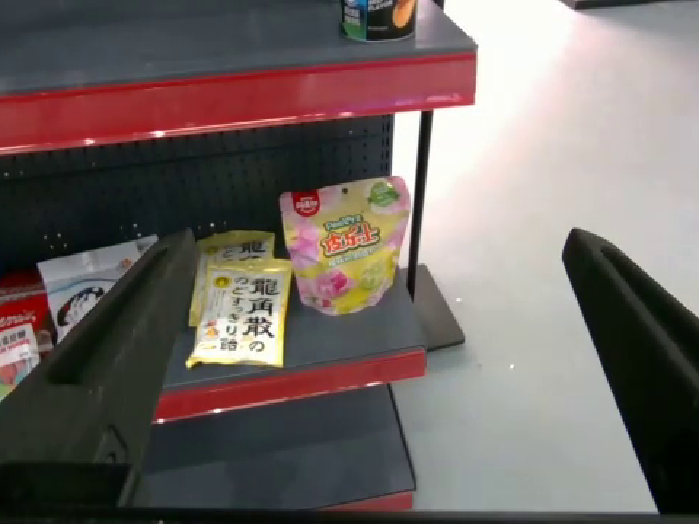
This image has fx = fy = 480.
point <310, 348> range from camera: 69cm.
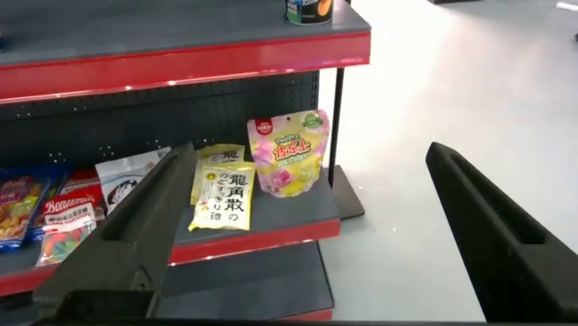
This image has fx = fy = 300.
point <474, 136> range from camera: 172cm.
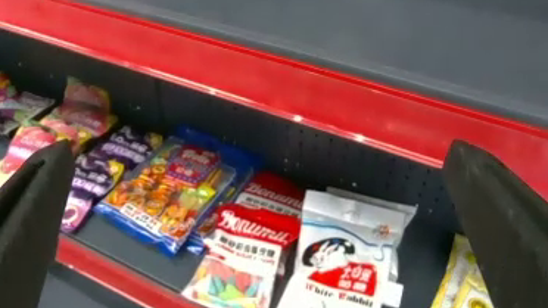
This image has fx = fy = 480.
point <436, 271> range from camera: 73cm.
